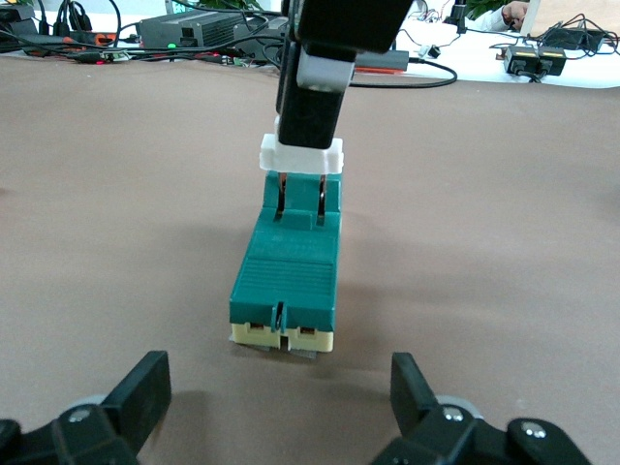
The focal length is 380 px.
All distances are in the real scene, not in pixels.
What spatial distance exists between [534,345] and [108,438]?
0.559 ft

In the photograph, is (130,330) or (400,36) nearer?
(130,330)

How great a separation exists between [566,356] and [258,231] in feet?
0.501

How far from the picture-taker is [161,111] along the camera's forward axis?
42.3 centimetres

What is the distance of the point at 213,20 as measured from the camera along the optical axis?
68.8cm

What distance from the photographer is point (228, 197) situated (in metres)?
0.273

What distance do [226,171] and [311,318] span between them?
190 millimetres

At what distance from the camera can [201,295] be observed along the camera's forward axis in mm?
192

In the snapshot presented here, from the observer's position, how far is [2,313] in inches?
7.07

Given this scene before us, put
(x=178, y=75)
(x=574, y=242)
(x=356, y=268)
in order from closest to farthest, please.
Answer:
(x=356, y=268)
(x=574, y=242)
(x=178, y=75)

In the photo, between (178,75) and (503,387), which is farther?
(178,75)

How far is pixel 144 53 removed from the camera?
0.631m

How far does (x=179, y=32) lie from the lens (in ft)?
2.160

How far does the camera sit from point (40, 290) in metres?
0.193

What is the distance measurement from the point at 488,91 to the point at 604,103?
0.141 metres

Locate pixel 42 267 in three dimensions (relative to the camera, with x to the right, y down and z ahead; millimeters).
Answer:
(-150, 17, 207)

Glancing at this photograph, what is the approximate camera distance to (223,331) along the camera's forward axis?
173 millimetres

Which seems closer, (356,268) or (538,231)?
(356,268)

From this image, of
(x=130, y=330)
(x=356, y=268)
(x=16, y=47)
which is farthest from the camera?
(x=16, y=47)

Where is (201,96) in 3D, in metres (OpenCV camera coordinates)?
(-0.141, -0.178, 0.474)

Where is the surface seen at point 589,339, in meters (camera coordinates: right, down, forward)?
(0.129, 0.048, 0.173)

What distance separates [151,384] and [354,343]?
0.084m

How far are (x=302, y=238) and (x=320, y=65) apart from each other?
0.079 metres
